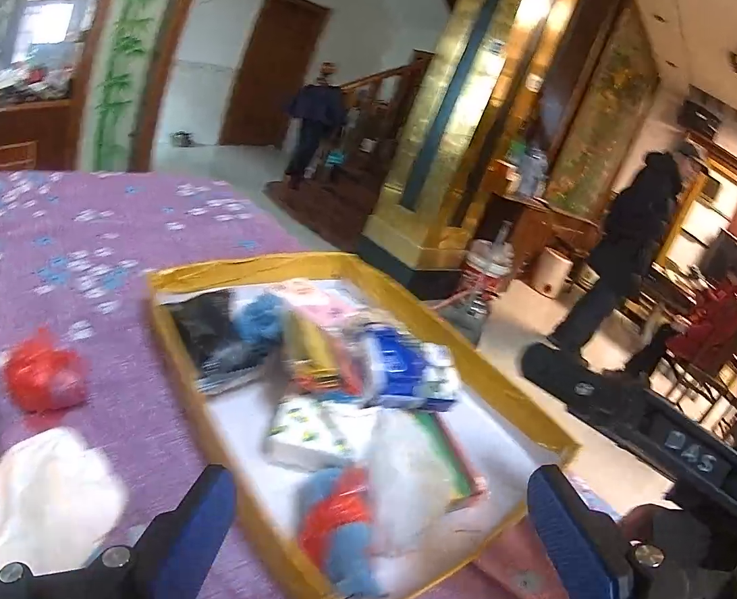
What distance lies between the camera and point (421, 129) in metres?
2.164

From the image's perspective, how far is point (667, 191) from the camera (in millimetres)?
1759

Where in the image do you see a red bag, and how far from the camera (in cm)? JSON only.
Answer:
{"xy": [44, 372], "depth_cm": 20.1}

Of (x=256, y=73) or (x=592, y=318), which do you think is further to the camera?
(x=256, y=73)

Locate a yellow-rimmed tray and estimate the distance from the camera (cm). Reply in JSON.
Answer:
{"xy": [526, 404], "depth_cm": 32.2}

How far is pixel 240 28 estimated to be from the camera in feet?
12.667

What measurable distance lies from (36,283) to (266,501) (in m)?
0.322

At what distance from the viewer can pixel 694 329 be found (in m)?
2.031

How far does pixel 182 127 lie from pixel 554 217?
4016 millimetres

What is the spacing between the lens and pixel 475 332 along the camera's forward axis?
7.248 feet

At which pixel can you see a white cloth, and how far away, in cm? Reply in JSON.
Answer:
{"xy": [40, 502], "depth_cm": 14.4}

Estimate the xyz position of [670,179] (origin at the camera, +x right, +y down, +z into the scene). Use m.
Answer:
(1.610, -0.713, 1.751)

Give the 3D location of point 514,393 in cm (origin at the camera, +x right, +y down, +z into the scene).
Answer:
(12.4, 7.7, 33.0)

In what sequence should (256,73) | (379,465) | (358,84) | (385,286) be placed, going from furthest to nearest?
(256,73) > (358,84) > (385,286) > (379,465)

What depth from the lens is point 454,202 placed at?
2.212 m

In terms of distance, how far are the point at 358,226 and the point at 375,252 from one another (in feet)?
1.503

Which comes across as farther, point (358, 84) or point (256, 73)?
point (256, 73)

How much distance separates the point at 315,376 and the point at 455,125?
2.063 metres

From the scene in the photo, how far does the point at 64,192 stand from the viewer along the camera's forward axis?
1.670 feet

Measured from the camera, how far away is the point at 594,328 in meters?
2.292
